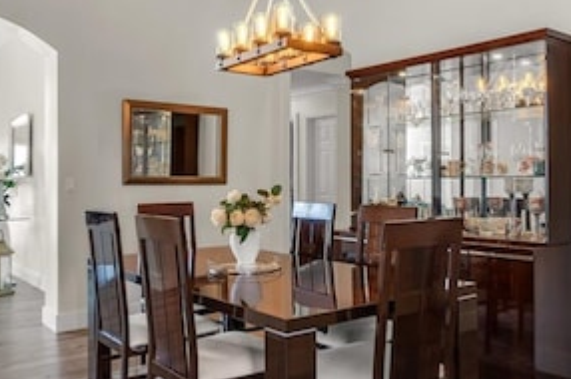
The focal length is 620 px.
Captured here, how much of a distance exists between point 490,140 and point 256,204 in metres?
1.69

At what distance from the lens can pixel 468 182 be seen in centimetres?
399

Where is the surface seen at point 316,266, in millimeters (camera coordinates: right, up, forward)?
(167, -404, 3288)

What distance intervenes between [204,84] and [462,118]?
2.58 m

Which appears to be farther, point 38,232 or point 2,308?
point 38,232

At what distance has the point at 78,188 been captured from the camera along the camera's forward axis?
5034mm

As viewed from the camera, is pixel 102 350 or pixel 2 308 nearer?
pixel 102 350

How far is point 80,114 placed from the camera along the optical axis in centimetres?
503

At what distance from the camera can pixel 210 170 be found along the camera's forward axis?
570 cm

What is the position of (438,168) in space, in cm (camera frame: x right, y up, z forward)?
(104, 15, 414)

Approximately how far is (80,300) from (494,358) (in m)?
3.20

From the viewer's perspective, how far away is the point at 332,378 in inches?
95.5

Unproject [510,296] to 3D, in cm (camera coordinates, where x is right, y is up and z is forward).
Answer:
(126, -59, 344)

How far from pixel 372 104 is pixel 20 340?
315 centimetres

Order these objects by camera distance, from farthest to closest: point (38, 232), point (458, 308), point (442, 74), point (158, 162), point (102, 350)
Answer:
point (38, 232) → point (158, 162) → point (442, 74) → point (102, 350) → point (458, 308)

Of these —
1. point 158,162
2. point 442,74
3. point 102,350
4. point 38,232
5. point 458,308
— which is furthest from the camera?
point 38,232

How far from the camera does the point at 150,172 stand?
5391 mm

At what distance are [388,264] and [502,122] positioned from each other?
201 cm

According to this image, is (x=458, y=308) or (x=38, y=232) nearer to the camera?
(x=458, y=308)

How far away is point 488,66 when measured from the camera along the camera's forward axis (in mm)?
3828

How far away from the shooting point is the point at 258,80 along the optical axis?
600 centimetres

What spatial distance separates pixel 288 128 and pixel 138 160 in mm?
1596

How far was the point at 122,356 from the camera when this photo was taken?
3.00 metres
